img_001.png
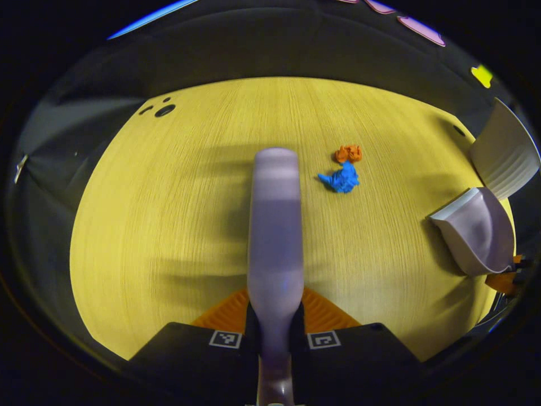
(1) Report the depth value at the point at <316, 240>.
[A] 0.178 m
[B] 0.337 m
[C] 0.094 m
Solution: [A] 0.178 m
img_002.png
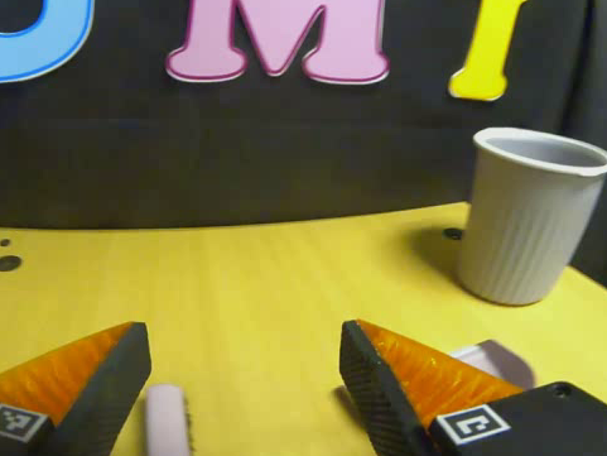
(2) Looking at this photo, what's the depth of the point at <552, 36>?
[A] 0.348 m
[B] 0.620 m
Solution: [B] 0.620 m
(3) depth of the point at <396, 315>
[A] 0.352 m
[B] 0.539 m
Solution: [B] 0.539 m
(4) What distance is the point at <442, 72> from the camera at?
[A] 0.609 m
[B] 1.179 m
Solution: [A] 0.609 m
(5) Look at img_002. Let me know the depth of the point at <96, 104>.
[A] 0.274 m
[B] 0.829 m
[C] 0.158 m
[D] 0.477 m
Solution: [D] 0.477 m
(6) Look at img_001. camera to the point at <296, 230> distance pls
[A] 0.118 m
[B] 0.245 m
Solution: [A] 0.118 m
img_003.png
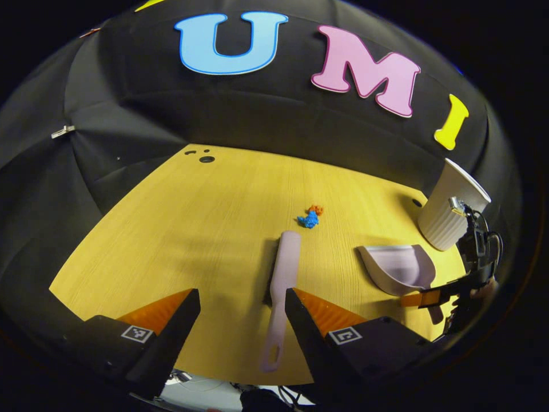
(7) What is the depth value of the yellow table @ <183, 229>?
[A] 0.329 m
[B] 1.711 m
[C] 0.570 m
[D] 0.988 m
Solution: [A] 0.329 m
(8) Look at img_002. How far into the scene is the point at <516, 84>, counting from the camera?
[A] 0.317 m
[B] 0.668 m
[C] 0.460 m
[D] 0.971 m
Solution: [B] 0.668 m
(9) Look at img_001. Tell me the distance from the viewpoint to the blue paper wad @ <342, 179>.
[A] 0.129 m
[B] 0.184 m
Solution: [B] 0.184 m
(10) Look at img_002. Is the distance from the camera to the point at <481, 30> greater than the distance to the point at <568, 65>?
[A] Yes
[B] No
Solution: [B] No
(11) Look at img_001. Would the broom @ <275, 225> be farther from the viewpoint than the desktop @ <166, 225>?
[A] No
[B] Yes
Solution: [A] No
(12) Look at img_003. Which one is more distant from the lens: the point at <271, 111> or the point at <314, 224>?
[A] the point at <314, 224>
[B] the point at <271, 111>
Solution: [B] the point at <271, 111>
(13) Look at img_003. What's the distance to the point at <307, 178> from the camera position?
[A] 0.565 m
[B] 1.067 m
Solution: [A] 0.565 m
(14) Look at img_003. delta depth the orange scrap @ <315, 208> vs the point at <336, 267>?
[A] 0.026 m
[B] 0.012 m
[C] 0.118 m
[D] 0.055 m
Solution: [C] 0.118 m
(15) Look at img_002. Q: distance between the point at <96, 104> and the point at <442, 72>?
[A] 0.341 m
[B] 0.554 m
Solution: [B] 0.554 m
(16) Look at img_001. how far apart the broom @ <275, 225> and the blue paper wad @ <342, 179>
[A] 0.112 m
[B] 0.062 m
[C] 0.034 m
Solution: [A] 0.112 m
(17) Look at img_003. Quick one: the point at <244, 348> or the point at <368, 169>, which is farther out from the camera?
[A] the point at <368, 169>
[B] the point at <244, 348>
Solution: [A] the point at <368, 169>
